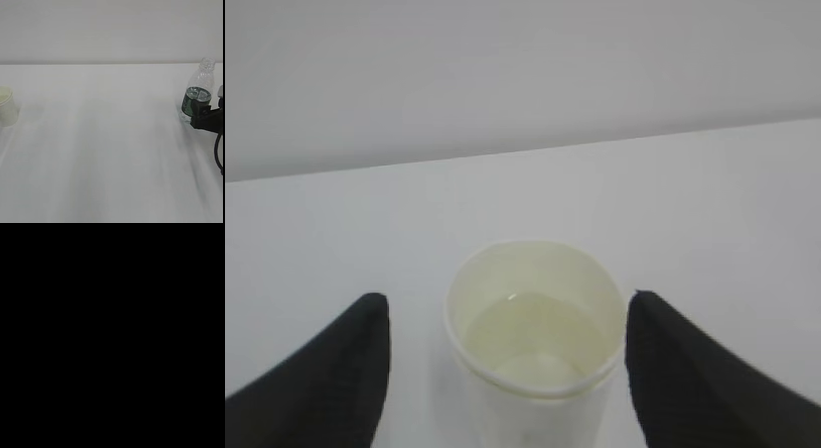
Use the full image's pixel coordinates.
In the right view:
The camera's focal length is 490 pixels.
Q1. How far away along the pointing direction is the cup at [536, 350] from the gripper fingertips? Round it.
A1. 3in.

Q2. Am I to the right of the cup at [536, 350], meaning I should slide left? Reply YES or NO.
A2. NO.

